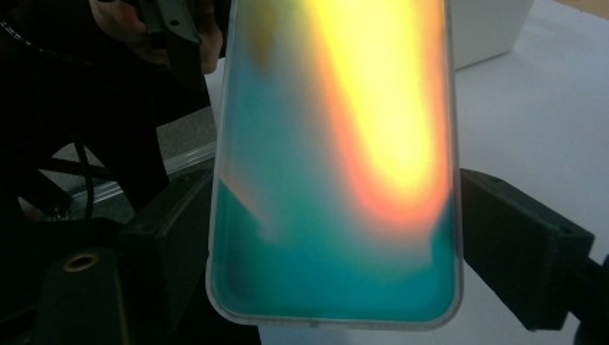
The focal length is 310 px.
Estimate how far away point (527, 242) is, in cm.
6.8
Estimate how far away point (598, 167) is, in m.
0.256
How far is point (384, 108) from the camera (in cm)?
8.5
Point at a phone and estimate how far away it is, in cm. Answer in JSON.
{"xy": [335, 226], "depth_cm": 8.0}
